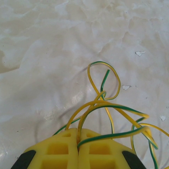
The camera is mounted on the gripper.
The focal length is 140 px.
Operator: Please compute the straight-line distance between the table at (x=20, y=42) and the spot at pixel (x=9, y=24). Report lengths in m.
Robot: 0.019
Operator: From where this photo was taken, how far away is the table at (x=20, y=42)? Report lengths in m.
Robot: 0.116
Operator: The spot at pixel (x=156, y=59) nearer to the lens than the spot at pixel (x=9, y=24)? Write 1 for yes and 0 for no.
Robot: 0
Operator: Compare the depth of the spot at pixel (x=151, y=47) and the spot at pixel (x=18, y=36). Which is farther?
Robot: spot at pixel (x=151, y=47)
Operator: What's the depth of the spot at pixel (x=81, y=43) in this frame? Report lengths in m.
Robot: 0.141
